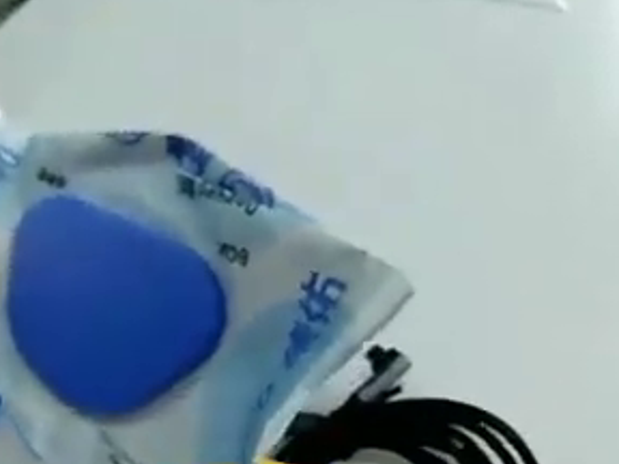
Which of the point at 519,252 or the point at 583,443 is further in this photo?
the point at 519,252

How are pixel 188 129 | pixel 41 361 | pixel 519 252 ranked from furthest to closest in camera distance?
1. pixel 188 129
2. pixel 519 252
3. pixel 41 361

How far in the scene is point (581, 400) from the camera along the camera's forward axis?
0.155 meters

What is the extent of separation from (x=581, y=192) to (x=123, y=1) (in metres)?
0.508

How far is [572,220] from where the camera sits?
0.207m

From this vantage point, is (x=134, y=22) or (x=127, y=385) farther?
(x=134, y=22)

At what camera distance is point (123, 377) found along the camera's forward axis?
5.43 inches

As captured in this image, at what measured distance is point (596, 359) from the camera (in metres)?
0.164

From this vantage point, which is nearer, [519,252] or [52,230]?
[52,230]

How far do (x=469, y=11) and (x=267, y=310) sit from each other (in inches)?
13.26

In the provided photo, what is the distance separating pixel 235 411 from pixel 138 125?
23.3 cm

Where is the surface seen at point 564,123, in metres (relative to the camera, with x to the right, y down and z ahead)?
(0.163, -0.069, 0.250)

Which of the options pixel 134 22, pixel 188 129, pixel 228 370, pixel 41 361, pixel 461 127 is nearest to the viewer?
pixel 228 370

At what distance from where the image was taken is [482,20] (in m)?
0.332

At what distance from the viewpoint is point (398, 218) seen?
0.720ft

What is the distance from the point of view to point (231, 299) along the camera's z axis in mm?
133

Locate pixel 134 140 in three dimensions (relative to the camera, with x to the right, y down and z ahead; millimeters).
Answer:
(-66, -36, 163)

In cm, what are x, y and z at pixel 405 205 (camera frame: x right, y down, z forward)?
(4.8, -1.4, 22.4)

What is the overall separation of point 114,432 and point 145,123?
0.220m

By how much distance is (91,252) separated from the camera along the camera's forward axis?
155mm

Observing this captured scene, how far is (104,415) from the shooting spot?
138 mm

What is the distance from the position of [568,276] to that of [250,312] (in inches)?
6.01

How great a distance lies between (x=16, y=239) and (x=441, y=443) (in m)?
0.192
